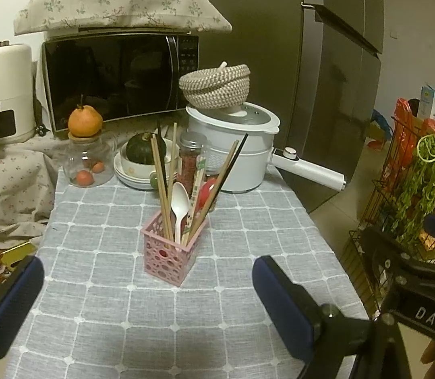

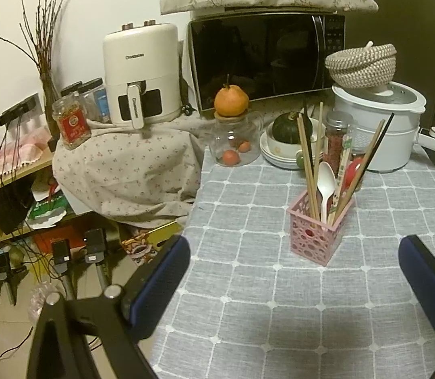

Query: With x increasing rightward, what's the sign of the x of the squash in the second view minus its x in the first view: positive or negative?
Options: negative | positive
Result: positive
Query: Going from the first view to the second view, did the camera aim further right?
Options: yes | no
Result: no
